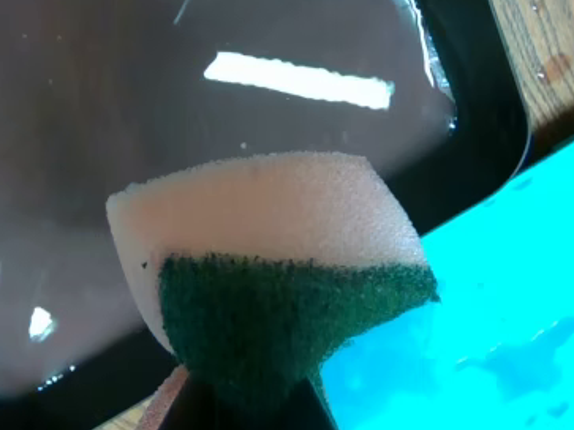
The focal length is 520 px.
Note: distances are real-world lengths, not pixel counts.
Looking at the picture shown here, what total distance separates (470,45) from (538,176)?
0.306 feet

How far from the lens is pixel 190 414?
0.068 m

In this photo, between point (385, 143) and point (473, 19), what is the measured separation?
63mm

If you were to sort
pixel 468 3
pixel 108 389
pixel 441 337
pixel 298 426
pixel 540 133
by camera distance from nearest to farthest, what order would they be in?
pixel 298 426 → pixel 468 3 → pixel 108 389 → pixel 540 133 → pixel 441 337

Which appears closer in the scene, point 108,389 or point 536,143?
point 108,389

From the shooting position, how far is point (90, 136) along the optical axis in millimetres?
197

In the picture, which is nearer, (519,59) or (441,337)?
(519,59)

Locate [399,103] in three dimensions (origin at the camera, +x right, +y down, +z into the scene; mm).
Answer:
(48, -48, 224)

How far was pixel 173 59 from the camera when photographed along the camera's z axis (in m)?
0.193

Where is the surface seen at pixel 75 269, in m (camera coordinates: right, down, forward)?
(-0.093, 0.024, 0.219)

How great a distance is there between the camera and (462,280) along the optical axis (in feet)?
0.910

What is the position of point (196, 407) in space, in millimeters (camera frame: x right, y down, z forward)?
(-12, 26, 70)

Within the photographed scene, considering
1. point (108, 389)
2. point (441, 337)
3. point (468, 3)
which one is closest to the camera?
point (468, 3)

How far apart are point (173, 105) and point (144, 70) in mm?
17

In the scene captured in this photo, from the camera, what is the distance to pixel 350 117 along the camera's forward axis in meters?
0.222

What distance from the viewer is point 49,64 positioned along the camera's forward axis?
7.17 inches

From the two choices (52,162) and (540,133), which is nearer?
(52,162)

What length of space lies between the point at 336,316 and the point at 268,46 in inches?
5.61

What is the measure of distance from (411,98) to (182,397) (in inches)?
7.22

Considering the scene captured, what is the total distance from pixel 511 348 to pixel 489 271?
0.194 feet

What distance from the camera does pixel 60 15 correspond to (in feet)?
0.578

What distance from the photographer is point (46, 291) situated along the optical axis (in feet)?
0.722

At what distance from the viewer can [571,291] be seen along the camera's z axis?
30.0cm
